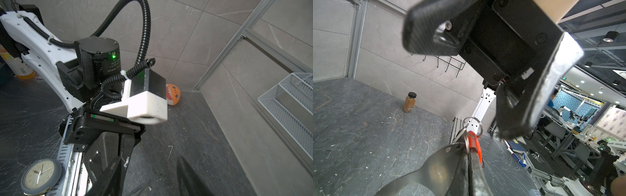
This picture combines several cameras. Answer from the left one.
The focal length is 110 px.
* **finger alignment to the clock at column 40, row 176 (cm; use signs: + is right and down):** -31.4, 24.6
